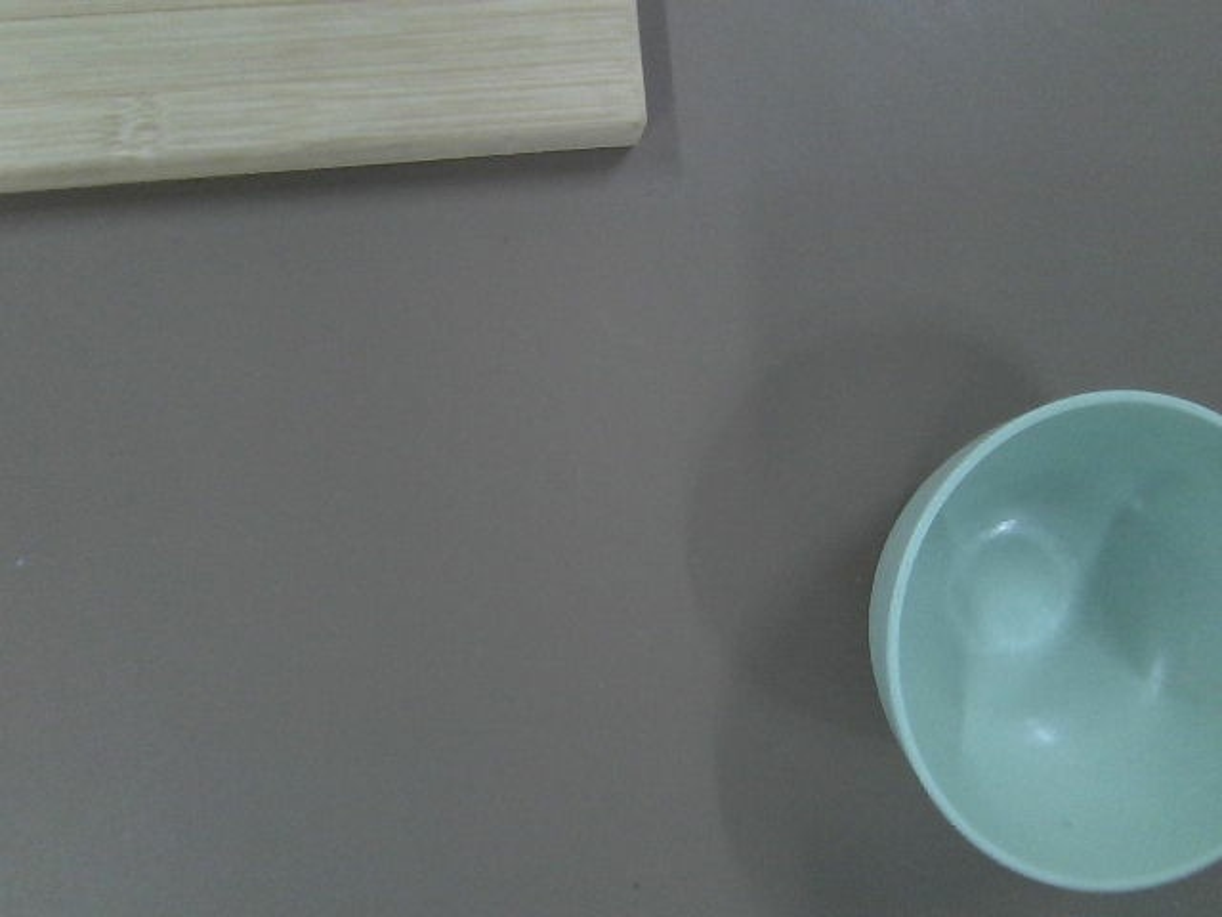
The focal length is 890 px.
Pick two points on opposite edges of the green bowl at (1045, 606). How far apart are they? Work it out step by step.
True size: about 12.8 cm
Edge pixels: (1046, 405), (1046, 881)
Size in pixels = 881 - 405 = 476 px
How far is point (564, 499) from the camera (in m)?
0.28
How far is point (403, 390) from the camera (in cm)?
27.1
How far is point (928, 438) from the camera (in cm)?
29.2
